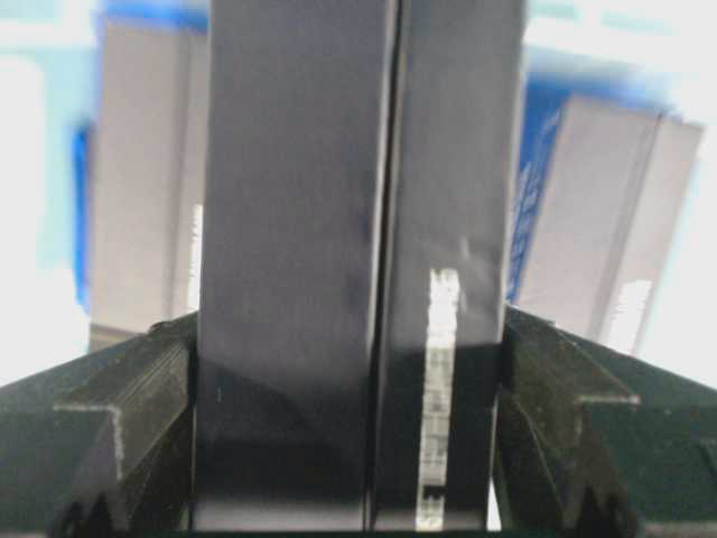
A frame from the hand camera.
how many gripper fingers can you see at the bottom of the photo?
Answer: there are two, one on each side.
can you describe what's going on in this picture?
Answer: a glossy black box-like object fills the middle of the view, with dark gripper fingers on either side of it near the bottom. behind it are blurry grey and blue box-like things on a pale, bluish-white background. the whole shot is pretty out of focus.
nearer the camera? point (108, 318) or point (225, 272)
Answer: point (225, 272)
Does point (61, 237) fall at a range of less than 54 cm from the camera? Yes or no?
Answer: yes
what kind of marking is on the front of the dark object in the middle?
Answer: blurry whitish lettering running vertically
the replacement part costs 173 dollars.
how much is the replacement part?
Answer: it costs 173 dollars.
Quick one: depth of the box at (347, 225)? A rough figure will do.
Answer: 10 cm
